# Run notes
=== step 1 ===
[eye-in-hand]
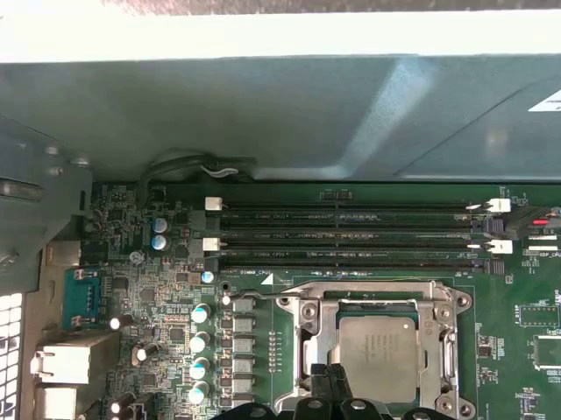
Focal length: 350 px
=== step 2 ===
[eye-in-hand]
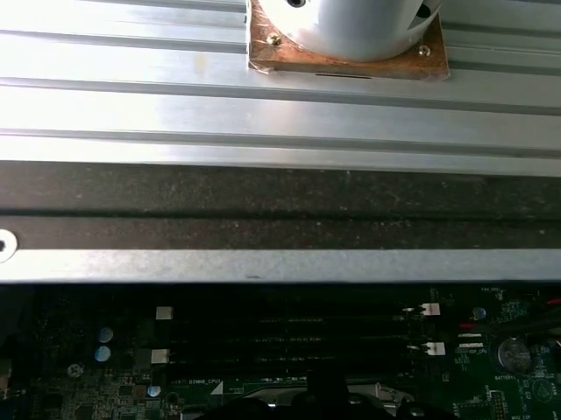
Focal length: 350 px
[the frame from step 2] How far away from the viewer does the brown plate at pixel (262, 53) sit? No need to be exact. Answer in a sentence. Its depth is about 255 mm.
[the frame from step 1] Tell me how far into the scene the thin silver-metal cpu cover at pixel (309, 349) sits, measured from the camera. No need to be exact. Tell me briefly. Looks like 176 mm.
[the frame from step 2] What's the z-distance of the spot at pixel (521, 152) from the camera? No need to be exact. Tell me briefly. Looks like 268 mm.
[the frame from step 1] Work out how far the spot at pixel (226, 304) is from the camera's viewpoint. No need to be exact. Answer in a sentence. It's roughly 186 mm from the lens.
